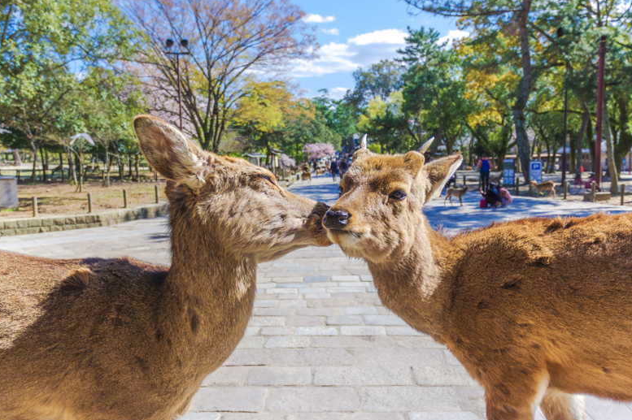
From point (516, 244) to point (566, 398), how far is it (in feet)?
3.05

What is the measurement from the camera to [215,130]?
2958 cm

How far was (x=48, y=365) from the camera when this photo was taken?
2049 mm

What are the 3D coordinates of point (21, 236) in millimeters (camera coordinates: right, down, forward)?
(-8698, 796, 14176)

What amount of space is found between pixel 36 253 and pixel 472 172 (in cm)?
4948

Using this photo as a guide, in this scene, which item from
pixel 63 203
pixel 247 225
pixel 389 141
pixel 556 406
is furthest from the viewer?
pixel 389 141

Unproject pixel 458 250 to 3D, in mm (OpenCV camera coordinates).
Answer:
(817, 237, 2842)

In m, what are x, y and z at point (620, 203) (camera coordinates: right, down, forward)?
(11.66, -0.23, 19.26)

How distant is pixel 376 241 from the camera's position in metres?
2.45

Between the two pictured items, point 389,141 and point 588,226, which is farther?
point 389,141

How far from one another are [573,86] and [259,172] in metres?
26.8

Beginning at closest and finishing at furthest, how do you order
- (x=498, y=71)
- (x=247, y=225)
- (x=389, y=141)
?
(x=247, y=225) < (x=498, y=71) < (x=389, y=141)

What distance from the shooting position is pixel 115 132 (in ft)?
102

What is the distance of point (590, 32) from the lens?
24.6 m

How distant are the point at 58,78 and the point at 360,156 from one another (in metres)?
18.0

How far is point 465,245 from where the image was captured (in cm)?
287

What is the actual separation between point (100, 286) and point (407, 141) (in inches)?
2394

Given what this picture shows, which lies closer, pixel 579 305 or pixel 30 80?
pixel 579 305

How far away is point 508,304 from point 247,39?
955 inches

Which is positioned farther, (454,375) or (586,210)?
(586,210)

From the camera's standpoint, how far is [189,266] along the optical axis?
7.35 ft

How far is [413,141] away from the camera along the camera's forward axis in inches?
2373

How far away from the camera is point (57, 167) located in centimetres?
4103
